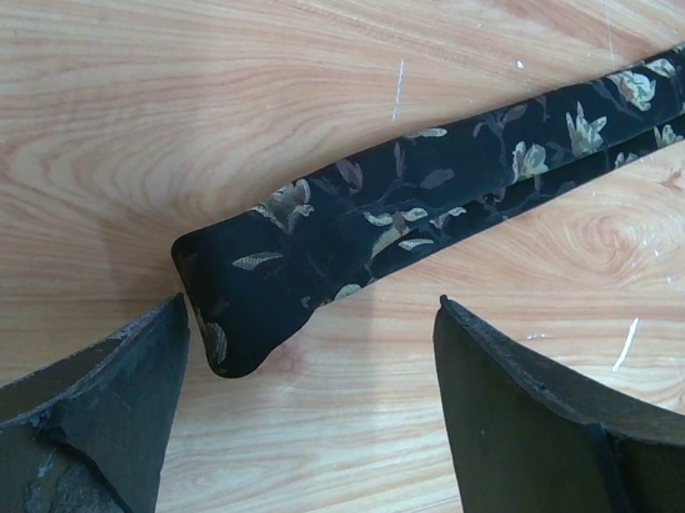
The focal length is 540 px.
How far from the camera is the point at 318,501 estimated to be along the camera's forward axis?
18.6 cm

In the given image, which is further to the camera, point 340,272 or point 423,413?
point 423,413

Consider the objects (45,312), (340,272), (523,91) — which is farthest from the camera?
(523,91)

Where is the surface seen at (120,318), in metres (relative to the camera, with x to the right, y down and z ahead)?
(-0.061, 0.017, 0.146)

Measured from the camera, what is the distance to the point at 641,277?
301 mm

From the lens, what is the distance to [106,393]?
0.290 ft

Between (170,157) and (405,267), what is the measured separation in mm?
94

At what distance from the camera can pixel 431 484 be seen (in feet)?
0.712

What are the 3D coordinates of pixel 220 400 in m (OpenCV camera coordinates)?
(-0.037, 0.044, 0.164)

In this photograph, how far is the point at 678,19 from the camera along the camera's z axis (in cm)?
31.1

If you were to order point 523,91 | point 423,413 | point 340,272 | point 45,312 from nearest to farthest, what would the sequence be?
point 45,312, point 340,272, point 423,413, point 523,91

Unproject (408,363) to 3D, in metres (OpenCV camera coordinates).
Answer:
(0.024, 0.041, 0.207)

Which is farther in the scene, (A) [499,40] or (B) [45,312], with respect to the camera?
(A) [499,40]

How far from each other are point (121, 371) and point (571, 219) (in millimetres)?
226

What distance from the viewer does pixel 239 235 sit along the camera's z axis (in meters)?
0.148

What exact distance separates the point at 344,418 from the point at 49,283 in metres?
0.107

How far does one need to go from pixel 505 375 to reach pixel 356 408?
10.6 centimetres

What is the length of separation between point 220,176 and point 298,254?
0.033 metres

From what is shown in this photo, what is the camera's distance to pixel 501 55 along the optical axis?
228mm

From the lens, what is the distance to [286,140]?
17.2cm

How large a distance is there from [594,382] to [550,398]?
0.012 metres

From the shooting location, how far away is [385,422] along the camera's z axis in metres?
0.202

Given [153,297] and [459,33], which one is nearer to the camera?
[153,297]
